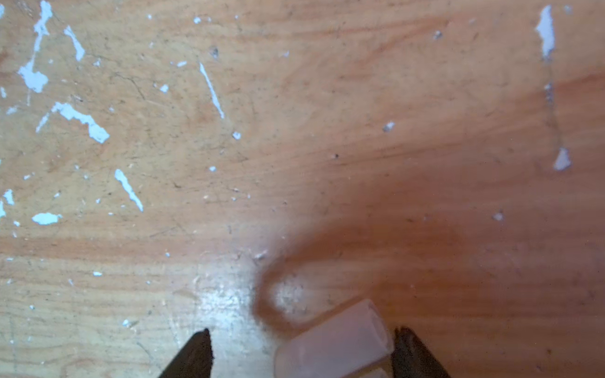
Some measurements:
Question: Taking 0.18 m as the threshold, is the spot at pixel (557, 186) beyond it from the camera?
Answer: No

Question: Which is closer: the spot at pixel (582, 112), the spot at pixel (148, 308)?
Answer: The spot at pixel (582, 112)

Question: Which is closer to where the photo was taken from, the spot at pixel (123, 232) or the spot at pixel (404, 102)?
Answer: The spot at pixel (404, 102)

Question: Roughly how far is the spot at pixel (599, 153) from the spot at pixel (123, 232) in the actual scene in m?
Answer: 0.160 m

Question: distance camera the spot at pixel (599, 153)
(in m)
Answer: 0.083 m

Question: What's the z-distance of the spot at pixel (265, 142) from the camera in m?
Answer: 0.108 m

Question: Work out how far the spot at pixel (148, 308) is from the spot at pixel (265, 142). (in m)
Answer: 0.079 m

Question: I want to know how far the spot at pixel (557, 186) is from the spot at pixel (582, 112). (in m)
Answer: 0.020 m

